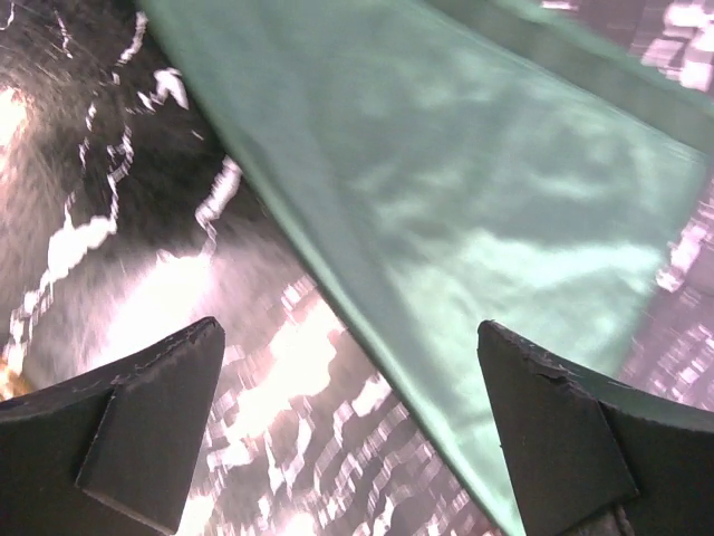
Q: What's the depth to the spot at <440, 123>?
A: Roughly 22.1 cm.
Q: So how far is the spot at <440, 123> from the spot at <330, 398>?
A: Roughly 16.4 cm.
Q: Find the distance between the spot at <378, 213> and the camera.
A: Roughly 22.1 cm.
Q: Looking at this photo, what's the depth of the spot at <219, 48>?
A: Roughly 16.4 cm.
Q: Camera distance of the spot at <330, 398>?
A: Roughly 25.5 cm.
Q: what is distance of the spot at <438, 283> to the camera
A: Roughly 25.8 cm.
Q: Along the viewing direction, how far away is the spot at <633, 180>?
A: Roughly 31.5 cm.
